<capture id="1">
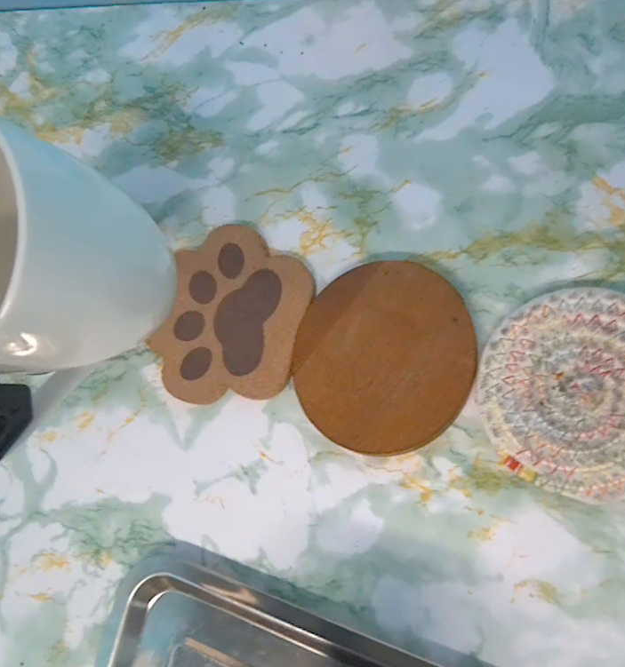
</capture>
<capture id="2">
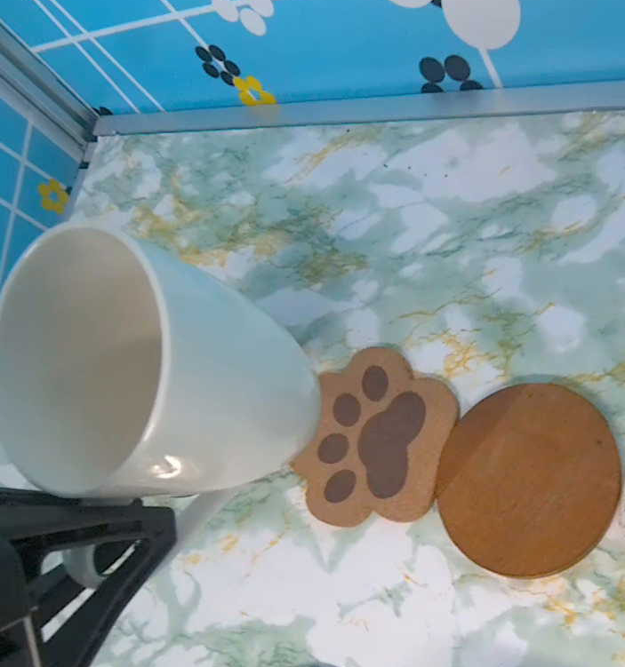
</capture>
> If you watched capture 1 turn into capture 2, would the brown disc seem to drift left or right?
Right
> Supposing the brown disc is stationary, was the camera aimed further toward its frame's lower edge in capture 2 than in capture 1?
No
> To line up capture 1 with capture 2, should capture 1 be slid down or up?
Down
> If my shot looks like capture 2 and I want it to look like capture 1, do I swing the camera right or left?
Right
